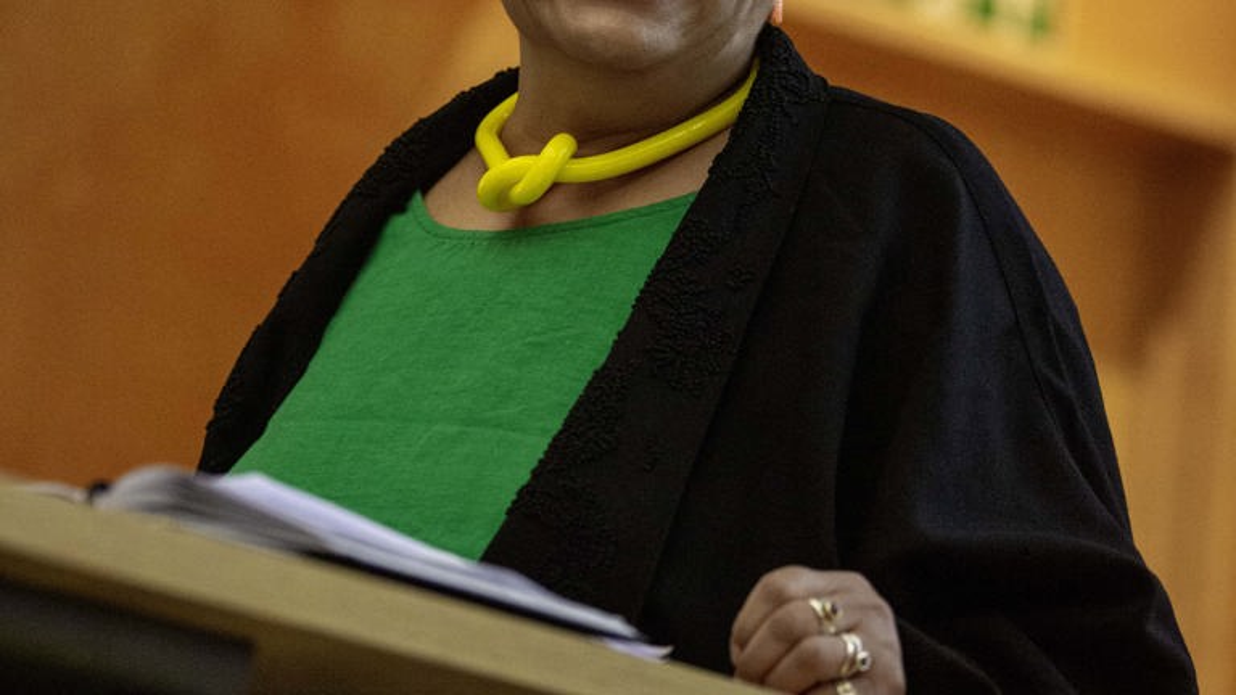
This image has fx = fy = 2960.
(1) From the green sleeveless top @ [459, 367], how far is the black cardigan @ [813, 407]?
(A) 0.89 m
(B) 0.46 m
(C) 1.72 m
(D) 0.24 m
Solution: D
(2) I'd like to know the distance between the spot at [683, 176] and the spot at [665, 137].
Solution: 0.03 m
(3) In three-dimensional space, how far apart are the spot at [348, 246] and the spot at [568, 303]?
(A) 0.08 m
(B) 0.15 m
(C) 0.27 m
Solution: C
